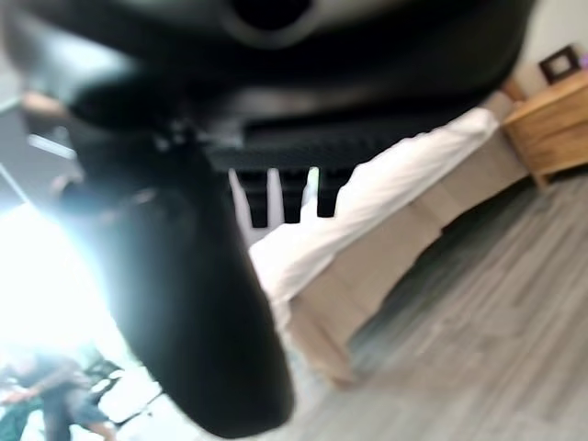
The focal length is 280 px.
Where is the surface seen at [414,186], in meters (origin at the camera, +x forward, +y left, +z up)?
(1.231, -0.539, 0.190)

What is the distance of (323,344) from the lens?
1.050m

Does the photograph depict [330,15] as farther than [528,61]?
No

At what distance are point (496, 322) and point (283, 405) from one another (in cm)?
121.0

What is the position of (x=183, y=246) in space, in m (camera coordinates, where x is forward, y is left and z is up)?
(0.062, 0.025, -0.004)

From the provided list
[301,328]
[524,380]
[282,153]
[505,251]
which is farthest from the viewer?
[505,251]

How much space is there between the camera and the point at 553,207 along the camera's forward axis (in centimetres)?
134.8

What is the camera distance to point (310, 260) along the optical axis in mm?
1088

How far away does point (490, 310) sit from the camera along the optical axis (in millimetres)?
1061

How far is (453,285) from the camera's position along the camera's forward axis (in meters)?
1.346

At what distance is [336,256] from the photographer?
3.661 feet

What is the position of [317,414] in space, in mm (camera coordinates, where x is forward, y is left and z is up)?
(1202, -105, -801)

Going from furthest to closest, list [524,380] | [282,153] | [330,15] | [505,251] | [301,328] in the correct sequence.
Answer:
[505,251] > [301,328] > [524,380] > [282,153] > [330,15]

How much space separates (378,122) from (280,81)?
0.023 meters

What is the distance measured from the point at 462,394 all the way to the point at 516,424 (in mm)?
169

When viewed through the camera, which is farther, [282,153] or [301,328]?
[301,328]

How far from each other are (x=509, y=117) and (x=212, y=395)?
1858mm

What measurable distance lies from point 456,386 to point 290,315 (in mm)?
579

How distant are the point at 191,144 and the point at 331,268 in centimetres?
107.3

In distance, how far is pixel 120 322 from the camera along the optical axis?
2.52 inches

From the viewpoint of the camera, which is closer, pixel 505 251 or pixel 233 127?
pixel 233 127

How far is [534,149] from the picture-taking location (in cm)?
144.4

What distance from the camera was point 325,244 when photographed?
1.111 meters
